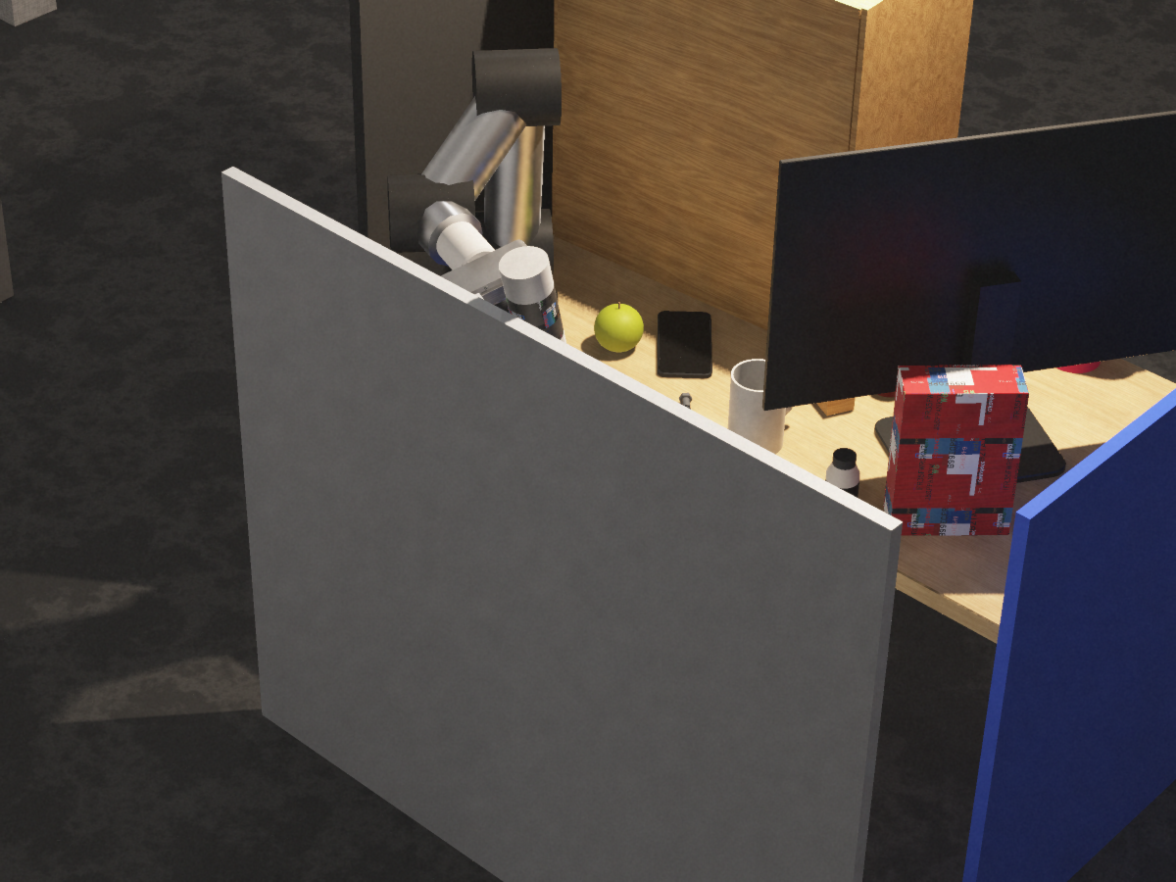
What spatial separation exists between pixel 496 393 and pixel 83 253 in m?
1.982

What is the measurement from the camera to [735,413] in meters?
3.439

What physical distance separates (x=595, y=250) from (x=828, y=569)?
1070 millimetres

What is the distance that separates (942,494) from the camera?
3299mm

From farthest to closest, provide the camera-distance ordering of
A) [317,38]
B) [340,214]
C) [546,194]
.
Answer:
[317,38]
[340,214]
[546,194]

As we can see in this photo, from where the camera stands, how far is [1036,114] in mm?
5448

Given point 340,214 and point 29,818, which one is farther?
point 340,214

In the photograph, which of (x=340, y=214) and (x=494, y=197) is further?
(x=340, y=214)

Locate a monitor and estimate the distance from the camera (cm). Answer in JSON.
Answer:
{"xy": [973, 261], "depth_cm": 329.9}

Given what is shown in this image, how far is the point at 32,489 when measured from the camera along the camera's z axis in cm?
436.8

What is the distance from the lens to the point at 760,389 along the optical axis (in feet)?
11.434

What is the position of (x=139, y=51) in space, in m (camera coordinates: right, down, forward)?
(-0.952, -0.827, 5.597)

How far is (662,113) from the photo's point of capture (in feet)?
11.941

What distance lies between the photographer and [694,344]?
366.1 cm

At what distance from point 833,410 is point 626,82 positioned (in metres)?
0.545

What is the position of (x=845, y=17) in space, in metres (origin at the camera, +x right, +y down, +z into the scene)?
(0.328, -0.540, 3.357)

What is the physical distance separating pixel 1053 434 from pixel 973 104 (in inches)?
82.04

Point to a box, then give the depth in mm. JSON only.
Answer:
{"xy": [955, 449], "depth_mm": 3258}

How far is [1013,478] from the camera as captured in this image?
3.288 m
